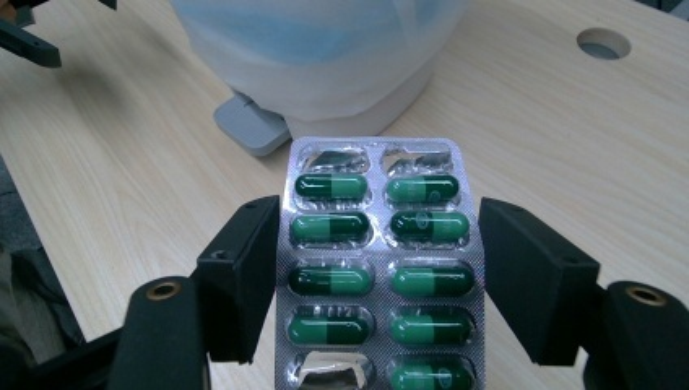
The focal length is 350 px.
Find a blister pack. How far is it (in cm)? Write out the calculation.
Location: (381, 329)
Endpoints: (278, 263), (483, 263)
Apparent span = 483 - 278 = 205 px
Actual span ≈ 4.9 cm
Depth = focal length * actual span / apparent span = 350 * 4.9 / 205 = 8.4 cm
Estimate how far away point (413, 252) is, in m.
0.08
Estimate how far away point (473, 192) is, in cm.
28.2
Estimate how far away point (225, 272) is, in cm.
6.3
